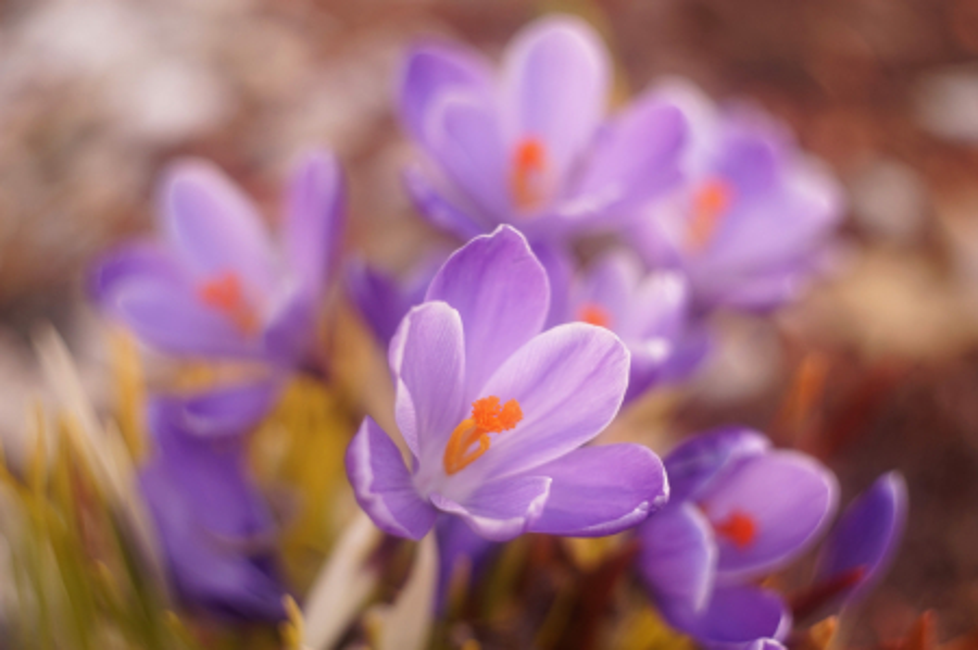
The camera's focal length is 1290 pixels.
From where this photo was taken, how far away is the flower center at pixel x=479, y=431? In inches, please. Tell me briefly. In camera coordinates, the flower center at pixel x=479, y=431 has a depth of 8.6 in.
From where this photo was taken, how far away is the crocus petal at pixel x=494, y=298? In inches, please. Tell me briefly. In camera coordinates, the crocus petal at pixel x=494, y=298 has a depth of 8.4 in.
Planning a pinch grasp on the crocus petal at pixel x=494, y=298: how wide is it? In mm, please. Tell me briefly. Width-wise, the crocus petal at pixel x=494, y=298 comes in at 20 mm.
